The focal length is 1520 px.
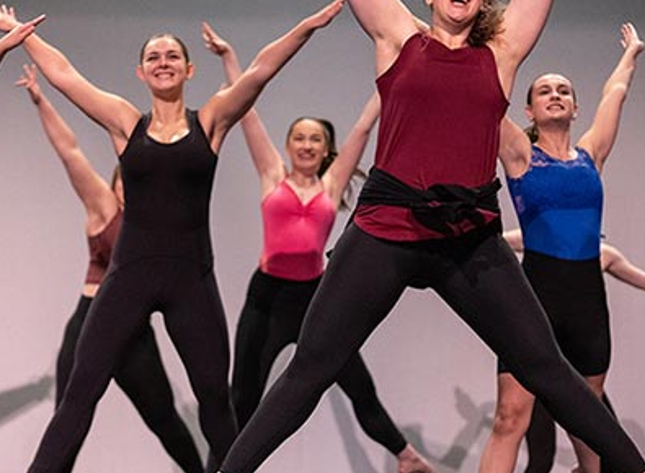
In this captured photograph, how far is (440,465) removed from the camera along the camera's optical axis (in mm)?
6894

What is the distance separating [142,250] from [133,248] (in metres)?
0.04

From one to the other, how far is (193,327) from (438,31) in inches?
55.0

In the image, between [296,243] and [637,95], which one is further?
[637,95]

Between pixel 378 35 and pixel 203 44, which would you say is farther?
pixel 203 44

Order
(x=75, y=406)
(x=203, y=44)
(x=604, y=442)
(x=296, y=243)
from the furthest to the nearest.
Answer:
(x=203, y=44) → (x=296, y=243) → (x=75, y=406) → (x=604, y=442)

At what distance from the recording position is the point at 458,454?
690 cm

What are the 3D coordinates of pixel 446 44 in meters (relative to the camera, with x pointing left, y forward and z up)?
(-0.31, 3.81, 0.48)

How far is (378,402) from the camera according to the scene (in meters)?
6.16

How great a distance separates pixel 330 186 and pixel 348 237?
7.83 ft

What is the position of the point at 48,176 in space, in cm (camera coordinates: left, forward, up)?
(127, 702, 28)

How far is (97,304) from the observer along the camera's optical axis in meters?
4.69

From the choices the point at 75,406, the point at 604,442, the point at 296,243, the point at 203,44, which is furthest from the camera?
the point at 203,44

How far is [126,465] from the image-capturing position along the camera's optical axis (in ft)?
22.6

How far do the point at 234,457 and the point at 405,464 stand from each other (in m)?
2.58

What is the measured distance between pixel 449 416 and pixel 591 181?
1961 millimetres

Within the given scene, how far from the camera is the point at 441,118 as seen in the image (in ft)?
12.2

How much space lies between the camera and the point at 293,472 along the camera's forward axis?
6883 millimetres

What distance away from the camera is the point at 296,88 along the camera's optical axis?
7.04 meters

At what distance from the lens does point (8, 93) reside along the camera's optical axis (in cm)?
705

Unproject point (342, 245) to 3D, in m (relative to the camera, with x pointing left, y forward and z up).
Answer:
(-0.05, 3.72, -0.02)

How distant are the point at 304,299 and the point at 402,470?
839 millimetres

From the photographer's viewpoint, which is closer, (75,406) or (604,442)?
(604,442)
